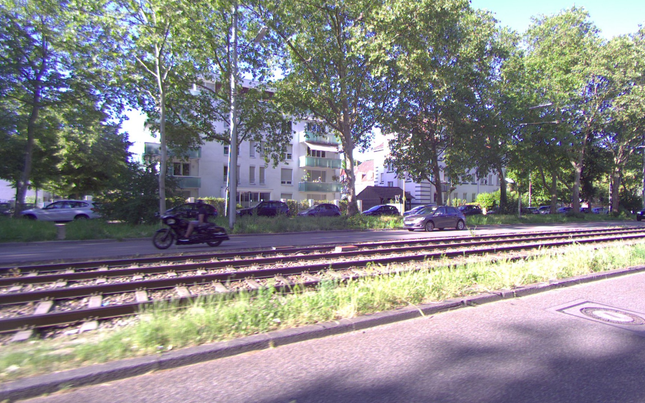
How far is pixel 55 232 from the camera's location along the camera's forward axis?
1638cm

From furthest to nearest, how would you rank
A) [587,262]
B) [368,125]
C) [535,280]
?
[368,125] → [587,262] → [535,280]

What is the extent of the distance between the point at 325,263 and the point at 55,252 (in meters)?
8.58

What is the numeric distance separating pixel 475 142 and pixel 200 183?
2899 cm

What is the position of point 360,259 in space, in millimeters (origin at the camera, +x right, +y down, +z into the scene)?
(1059, 1536, 9797)

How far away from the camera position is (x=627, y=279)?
22.6 feet

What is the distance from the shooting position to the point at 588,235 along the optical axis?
1714cm

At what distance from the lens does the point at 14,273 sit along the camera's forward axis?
26.1ft

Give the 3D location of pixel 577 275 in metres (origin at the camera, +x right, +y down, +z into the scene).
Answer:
(4.92, 1.37, 6.70)

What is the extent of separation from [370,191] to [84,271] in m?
44.7

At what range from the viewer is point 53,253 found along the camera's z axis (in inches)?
430

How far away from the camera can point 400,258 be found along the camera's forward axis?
9.42 m

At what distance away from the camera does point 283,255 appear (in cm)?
1089

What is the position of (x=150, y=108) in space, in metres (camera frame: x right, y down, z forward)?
(-10.61, -5.55, 22.38)

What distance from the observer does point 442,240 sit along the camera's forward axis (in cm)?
1454

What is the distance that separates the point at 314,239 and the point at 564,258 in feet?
30.8

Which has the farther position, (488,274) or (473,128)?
(473,128)

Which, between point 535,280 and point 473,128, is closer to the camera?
point 535,280

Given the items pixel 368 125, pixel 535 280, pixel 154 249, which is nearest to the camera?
pixel 535 280

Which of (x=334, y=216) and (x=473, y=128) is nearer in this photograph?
(x=334, y=216)

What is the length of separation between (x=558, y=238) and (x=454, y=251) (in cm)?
744

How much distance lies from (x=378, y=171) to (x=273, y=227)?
4497cm

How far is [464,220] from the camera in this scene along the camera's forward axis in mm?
22189
